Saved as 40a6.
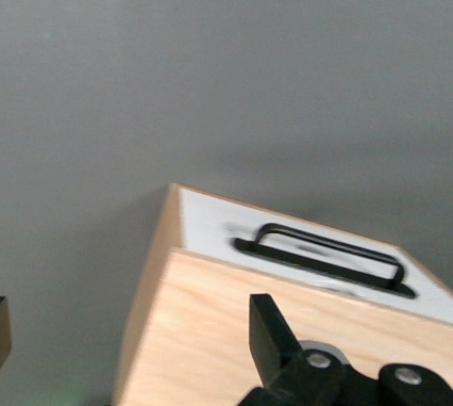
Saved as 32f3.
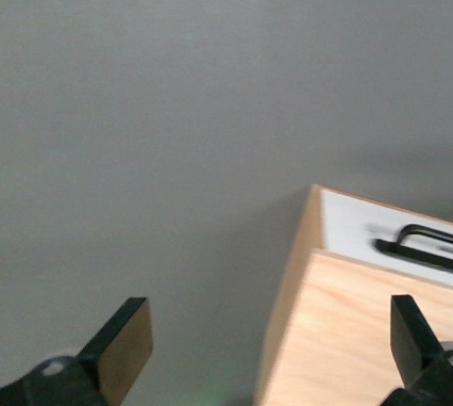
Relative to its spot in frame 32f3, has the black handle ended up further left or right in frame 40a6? left
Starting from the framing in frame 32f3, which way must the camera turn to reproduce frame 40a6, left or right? right
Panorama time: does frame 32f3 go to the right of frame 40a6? no
